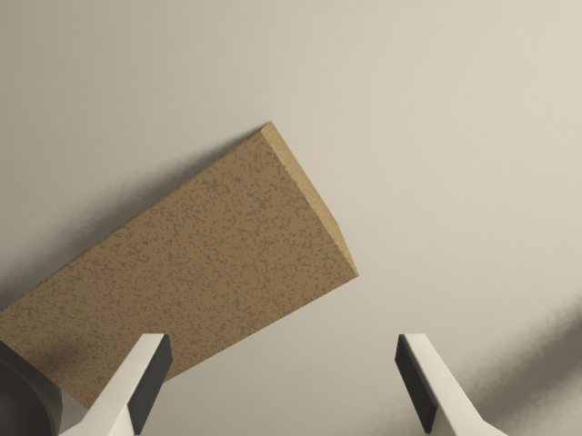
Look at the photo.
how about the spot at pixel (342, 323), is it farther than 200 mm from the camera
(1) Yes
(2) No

1

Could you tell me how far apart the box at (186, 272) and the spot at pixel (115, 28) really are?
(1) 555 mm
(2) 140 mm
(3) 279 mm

2

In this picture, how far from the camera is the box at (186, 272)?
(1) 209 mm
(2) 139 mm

2

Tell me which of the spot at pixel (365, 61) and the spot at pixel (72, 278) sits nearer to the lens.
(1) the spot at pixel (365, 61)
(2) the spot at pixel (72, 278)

2

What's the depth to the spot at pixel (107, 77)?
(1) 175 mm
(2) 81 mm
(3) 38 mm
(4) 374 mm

1

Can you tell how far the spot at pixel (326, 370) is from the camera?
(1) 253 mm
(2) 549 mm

1

